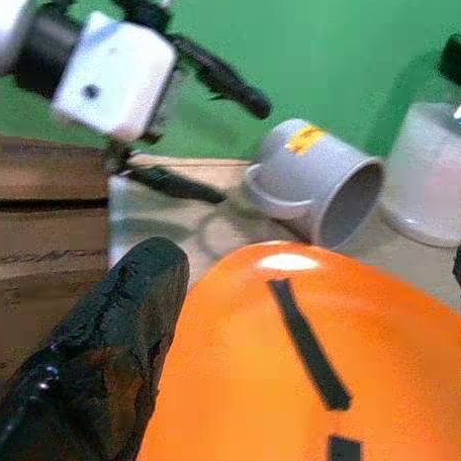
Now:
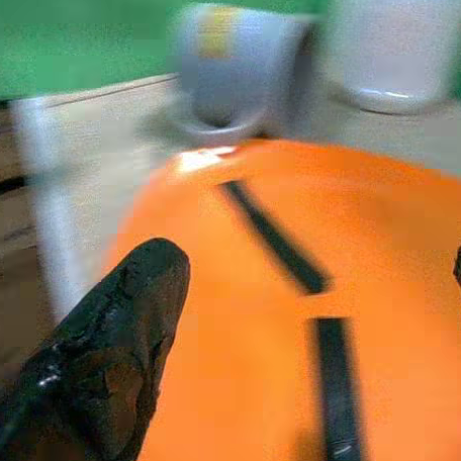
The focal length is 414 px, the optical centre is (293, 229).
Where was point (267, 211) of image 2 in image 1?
[303, 316]
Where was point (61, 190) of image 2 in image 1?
hidden
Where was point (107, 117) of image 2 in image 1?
hidden
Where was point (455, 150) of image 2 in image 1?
out of view
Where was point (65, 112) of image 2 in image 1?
hidden
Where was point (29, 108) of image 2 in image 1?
hidden
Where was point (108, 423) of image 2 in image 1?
on the gripper
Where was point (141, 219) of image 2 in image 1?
[196, 302]
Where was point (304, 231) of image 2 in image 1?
[333, 343]
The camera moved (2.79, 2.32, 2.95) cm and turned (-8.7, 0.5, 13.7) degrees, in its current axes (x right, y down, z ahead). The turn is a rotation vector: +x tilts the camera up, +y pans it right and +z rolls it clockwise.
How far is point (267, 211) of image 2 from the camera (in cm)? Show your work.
Match in image 1: (303, 316)
Lens distortion: small
Without the rotation = (303, 316) rotated by (8.7, -0.5, -13.7) degrees = (312, 248)
Parallax in x = 312 - 267 = 45 px
Pixels from centre = 312 - 293 = 19 px
Depth = (focal length * move right - pixels from centre * move ahead) / parallax = (414 * 2.79 - 19 * 2.95) / 45 = (1155.06 - 56.05) / 45 = 1099.01 / 45 = 24.4 cm
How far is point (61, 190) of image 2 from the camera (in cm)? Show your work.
Match in image 1: hidden, so can't triangulate
Depth by eye: about 25.3 cm
